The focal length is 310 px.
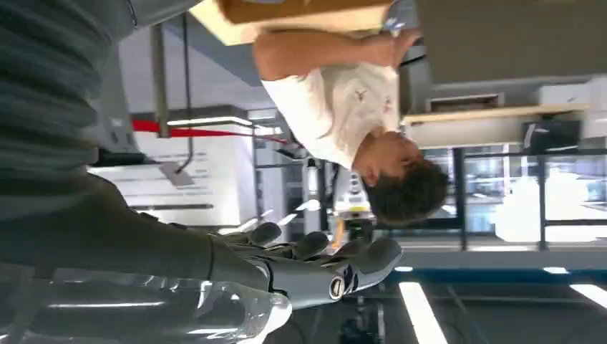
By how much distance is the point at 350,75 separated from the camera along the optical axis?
0.82 metres

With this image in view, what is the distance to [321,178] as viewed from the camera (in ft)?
6.51

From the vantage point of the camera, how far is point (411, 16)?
633mm

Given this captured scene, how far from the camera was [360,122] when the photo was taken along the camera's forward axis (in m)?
0.85

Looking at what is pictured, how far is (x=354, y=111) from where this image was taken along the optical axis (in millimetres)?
843

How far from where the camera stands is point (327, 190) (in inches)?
80.13
